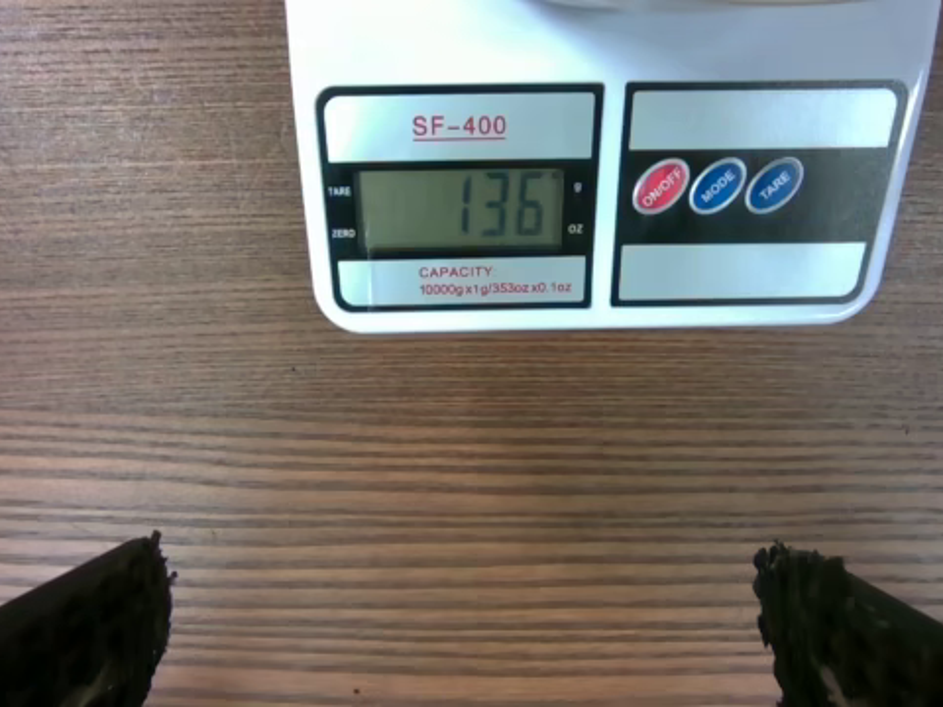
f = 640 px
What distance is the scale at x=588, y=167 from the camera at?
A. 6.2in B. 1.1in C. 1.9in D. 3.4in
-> A
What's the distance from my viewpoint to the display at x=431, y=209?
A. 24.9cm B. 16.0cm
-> B
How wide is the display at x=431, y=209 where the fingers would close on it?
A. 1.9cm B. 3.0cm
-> A
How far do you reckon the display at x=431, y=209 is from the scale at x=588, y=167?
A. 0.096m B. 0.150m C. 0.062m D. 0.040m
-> D
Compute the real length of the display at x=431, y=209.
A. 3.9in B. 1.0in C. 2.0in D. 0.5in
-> C
